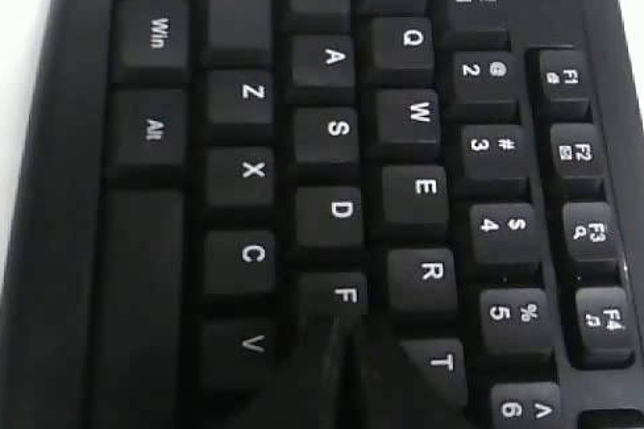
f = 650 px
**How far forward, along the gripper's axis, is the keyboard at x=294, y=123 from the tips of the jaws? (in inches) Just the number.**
1.6

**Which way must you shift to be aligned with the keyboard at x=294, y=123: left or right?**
left

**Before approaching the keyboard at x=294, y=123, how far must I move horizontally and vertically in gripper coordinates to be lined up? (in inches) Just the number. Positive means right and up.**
[-0.4, 1.7]

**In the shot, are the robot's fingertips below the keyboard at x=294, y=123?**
yes

